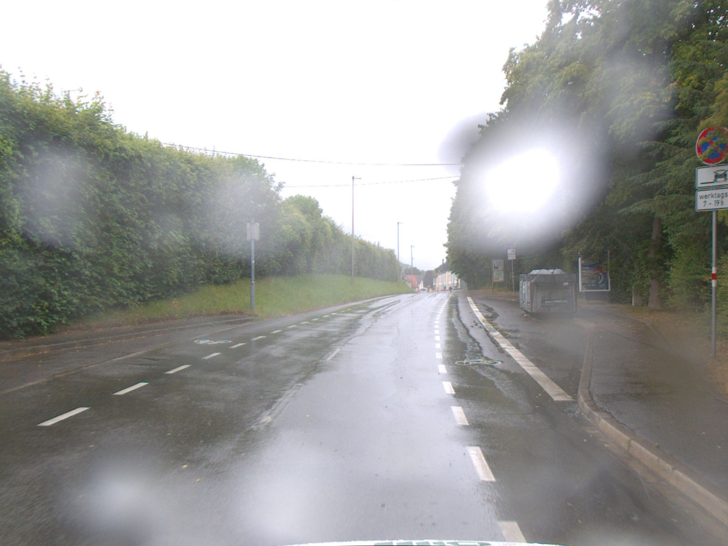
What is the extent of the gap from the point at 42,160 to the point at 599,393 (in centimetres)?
1150

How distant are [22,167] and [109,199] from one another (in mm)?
3385

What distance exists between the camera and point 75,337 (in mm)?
15834

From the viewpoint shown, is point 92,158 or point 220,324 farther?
point 220,324

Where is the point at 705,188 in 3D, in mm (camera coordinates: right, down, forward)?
(5431, -1277, 11460)

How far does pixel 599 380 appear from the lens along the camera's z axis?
991cm

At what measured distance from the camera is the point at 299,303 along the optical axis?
101 ft

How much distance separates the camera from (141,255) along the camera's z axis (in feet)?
66.3

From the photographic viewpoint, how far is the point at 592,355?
13.1 meters

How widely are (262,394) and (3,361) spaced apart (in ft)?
47.6

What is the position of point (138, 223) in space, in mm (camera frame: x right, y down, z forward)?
(-5976, -1250, 19693)

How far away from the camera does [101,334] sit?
16788mm

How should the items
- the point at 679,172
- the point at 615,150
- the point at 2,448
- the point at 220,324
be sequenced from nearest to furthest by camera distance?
the point at 679,172 < the point at 2,448 < the point at 220,324 < the point at 615,150

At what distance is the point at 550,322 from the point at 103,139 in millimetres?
14292

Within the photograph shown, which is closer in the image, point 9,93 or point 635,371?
point 635,371

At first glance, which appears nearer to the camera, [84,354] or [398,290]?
[84,354]

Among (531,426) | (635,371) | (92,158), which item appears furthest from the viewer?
(92,158)

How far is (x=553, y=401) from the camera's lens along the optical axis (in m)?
8.76

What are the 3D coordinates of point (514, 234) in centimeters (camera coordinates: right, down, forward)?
(846, -206, 4085)

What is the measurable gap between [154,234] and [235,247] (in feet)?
27.6

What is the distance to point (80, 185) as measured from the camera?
16.4 m

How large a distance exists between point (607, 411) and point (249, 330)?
1311 cm

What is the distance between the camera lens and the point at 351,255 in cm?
6279
